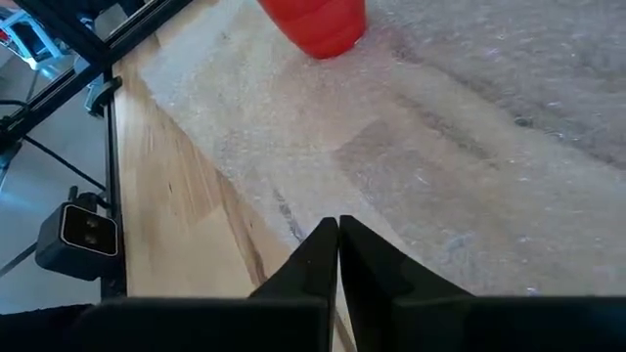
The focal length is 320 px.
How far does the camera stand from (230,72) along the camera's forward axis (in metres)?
0.35

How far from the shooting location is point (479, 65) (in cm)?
21.2

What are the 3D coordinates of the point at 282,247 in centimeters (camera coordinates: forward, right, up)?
(20.4, -1.9, -4.5)

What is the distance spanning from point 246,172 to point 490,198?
17.2 cm

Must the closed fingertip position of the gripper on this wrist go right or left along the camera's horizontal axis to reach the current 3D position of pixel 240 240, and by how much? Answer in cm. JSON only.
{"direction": "left", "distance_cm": 6.1}

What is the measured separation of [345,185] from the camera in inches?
8.20

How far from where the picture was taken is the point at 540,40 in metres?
0.20

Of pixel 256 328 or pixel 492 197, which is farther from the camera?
pixel 492 197

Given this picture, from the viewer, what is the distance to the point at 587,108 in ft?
0.55

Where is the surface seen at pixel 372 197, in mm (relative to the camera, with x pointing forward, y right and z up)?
(196, 37, -12)

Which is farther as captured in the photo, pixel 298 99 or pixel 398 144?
pixel 298 99

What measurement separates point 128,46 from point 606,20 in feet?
2.04

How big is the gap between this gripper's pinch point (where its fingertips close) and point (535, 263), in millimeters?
98

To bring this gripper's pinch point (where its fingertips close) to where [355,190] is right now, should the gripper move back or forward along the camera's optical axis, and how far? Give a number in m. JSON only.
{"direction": "forward", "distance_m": 0.094}

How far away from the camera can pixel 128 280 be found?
249 millimetres

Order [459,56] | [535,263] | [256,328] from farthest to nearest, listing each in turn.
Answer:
[459,56], [535,263], [256,328]

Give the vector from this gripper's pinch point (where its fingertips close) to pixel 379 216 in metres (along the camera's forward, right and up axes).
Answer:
(0.078, 0.029, -0.005)

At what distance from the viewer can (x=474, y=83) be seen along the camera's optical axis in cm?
20.6

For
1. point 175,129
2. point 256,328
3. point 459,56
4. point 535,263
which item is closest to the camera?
point 256,328

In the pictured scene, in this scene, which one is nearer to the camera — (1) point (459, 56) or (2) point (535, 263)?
(2) point (535, 263)

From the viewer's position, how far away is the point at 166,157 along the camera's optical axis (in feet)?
1.04

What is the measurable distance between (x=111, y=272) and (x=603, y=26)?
0.38 metres

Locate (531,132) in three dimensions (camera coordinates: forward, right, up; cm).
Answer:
(17.3, 12.1, 2.5)

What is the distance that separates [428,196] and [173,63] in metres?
0.40

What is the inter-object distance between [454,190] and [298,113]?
141mm

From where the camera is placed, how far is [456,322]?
3.9 cm

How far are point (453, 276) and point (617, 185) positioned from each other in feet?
0.28
